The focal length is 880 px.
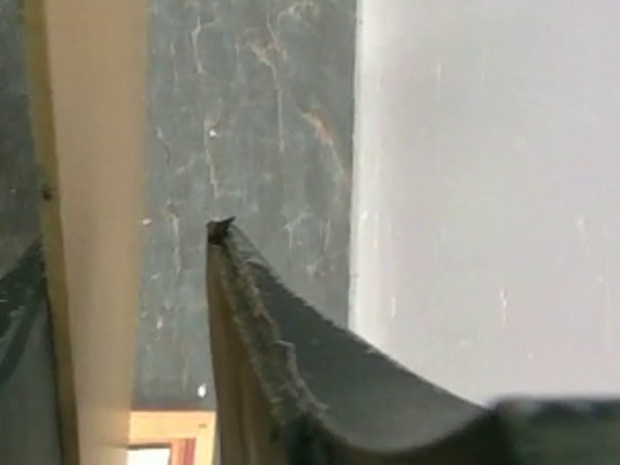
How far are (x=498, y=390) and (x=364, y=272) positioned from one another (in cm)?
12.3

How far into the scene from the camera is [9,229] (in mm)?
429

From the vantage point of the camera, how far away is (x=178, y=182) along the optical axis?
20.65 inches

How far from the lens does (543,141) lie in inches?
24.44

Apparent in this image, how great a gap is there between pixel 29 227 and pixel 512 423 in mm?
431

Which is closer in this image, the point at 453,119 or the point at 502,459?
the point at 502,459

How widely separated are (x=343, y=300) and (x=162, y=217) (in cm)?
19.0

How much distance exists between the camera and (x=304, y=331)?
0.099 m

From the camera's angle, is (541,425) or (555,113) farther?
(555,113)

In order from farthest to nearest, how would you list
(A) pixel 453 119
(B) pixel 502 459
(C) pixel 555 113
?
1. (A) pixel 453 119
2. (C) pixel 555 113
3. (B) pixel 502 459

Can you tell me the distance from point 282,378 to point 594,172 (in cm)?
55.0

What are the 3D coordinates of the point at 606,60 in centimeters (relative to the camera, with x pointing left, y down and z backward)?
(-18.7, -11.3, -60.1)

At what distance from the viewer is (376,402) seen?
0.079 meters

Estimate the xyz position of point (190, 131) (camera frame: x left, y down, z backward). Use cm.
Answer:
(7.4, -6.2, -53.3)

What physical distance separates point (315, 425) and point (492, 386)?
0.575 meters

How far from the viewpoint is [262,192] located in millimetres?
586

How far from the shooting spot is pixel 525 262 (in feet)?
2.048

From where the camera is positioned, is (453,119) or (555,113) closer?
(555,113)

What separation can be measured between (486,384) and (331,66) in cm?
24.3

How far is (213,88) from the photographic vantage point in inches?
21.68

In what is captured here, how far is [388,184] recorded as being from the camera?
686 millimetres

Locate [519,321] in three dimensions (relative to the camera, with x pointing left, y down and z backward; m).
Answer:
(-0.133, 0.056, -0.625)

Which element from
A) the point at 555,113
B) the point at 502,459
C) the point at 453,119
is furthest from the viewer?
the point at 453,119
